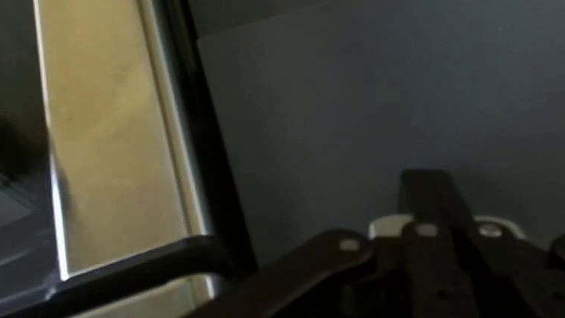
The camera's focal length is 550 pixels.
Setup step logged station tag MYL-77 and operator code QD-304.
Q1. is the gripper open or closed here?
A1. Can't tell from this view

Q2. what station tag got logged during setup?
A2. The station tag logged was MYL-77.

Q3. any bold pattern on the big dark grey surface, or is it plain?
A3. It looks plain and smooth, with no bold pattern.

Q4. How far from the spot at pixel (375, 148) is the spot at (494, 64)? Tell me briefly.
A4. Just about 54 mm.

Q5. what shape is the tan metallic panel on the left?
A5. Long, flat rectangular strip

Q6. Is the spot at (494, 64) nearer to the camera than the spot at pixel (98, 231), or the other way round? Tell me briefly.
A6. The spot at pixel (98, 231), by the look of it.

